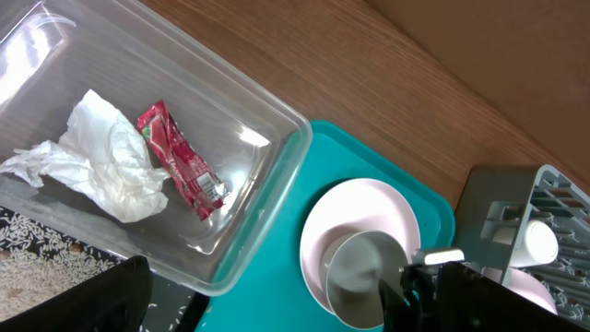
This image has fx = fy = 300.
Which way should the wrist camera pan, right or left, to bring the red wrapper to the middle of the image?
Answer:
Left.
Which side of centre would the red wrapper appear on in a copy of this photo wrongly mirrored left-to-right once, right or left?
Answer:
Right.
